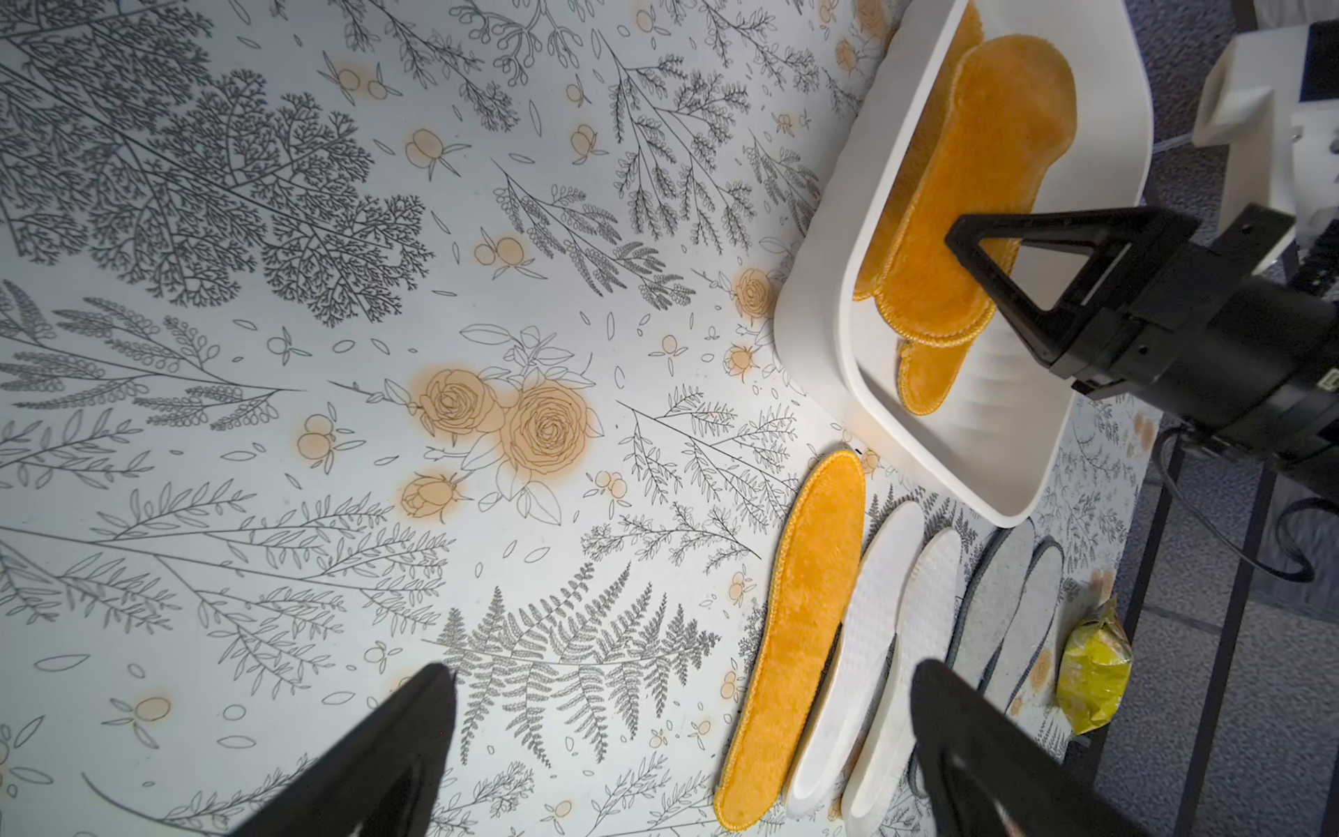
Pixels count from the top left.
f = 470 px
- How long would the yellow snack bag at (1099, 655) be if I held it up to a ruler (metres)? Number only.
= 0.147
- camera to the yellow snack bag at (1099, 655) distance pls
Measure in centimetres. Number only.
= 50.3
